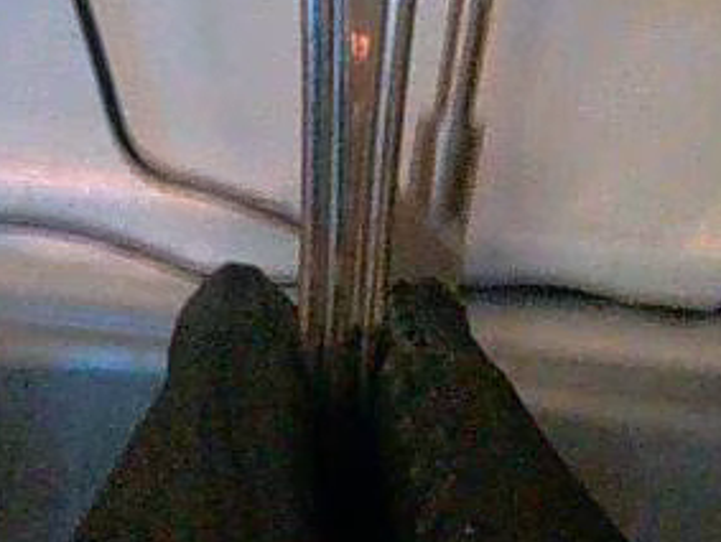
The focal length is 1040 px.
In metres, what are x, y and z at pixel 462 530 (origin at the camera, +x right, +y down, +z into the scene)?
(0.006, 0.016, 0.066)

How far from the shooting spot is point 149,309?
1.315 ft

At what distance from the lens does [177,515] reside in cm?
6.4

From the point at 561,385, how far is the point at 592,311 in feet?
0.245

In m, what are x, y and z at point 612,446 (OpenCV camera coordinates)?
(0.093, 0.066, 0.398)

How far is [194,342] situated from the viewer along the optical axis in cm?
8.3

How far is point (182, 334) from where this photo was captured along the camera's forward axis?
8.6 cm

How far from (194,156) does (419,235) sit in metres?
0.123

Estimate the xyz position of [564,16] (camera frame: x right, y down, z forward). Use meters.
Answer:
(0.085, -0.109, 0.444)

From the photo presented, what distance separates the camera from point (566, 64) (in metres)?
0.451

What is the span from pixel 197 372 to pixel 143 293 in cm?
34.6

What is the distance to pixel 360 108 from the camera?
0.082 m

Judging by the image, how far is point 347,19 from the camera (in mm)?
81

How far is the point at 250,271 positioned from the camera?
9.4cm

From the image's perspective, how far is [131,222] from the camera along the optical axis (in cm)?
43.7

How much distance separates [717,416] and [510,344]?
0.080m
